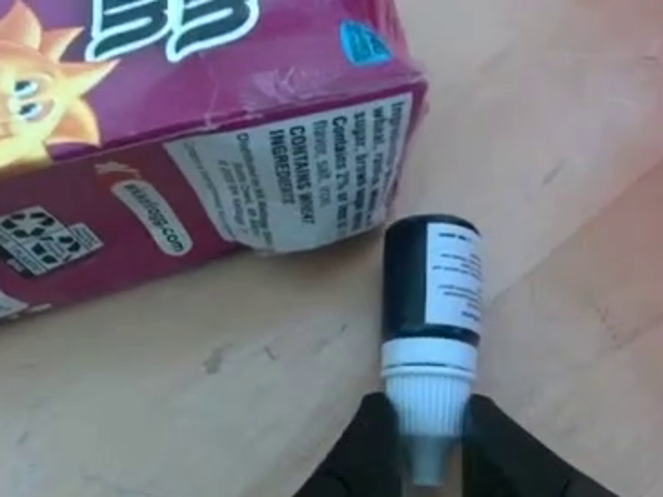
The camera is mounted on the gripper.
(1) From this photo, how wide is the tiny dark bottle @ (x=430, y=301)? A rough figure will do.
Solution: about 2 cm
(2) Does the pink-purple box @ (x=62, y=146) or the tiny dark bottle @ (x=430, y=301) sit farther from the camera?
Solution: the tiny dark bottle
(3) need distance the pink-purple box @ (x=62, y=146) to the tiny dark bottle @ (x=430, y=301)
A rough figure will do.
Solution: about 6 cm
(4) The tiny dark bottle @ (x=430, y=301): how long? A rough figure will do.
Solution: about 5 cm
